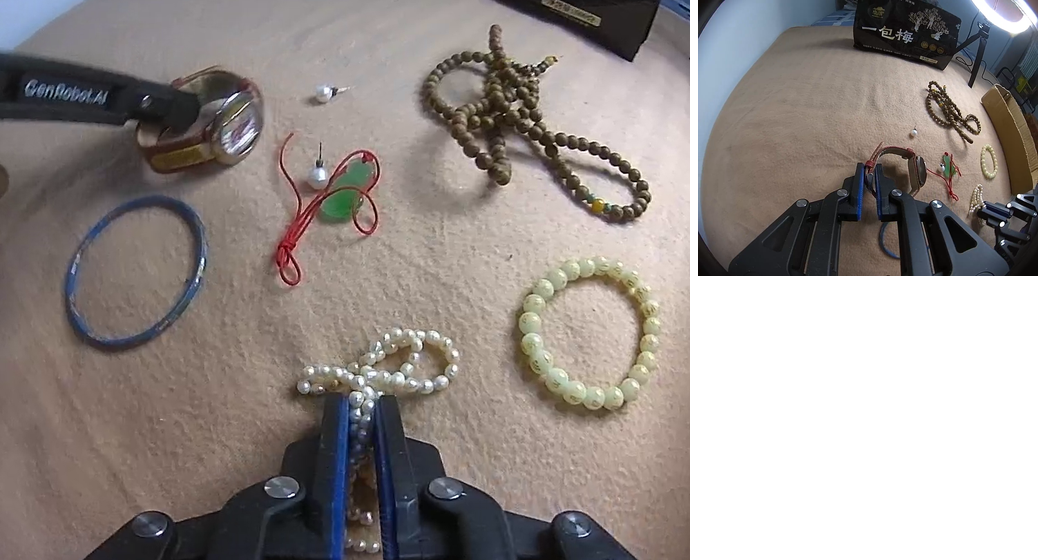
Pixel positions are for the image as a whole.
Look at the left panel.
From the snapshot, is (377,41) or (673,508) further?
(377,41)

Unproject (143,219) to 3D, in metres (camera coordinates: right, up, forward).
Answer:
(-0.089, 0.027, 0.172)

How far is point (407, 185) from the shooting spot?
0.170 metres

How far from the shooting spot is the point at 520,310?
5.55 inches

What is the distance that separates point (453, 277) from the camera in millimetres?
149

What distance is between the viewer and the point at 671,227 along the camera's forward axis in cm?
15.6

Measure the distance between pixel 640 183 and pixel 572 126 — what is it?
4.7 cm

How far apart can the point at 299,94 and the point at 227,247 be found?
9.8 cm

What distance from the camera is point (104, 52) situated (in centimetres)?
25.6

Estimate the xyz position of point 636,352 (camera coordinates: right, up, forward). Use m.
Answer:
(0.108, -0.026, 0.129)

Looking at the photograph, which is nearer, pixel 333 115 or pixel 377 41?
pixel 333 115

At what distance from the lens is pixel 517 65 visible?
0.687ft

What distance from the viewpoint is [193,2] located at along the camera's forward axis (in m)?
0.281

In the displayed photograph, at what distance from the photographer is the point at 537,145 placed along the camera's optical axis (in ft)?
0.593

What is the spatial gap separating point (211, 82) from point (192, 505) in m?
0.182

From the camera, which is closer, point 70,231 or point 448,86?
point 70,231

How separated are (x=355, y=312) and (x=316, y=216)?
43mm
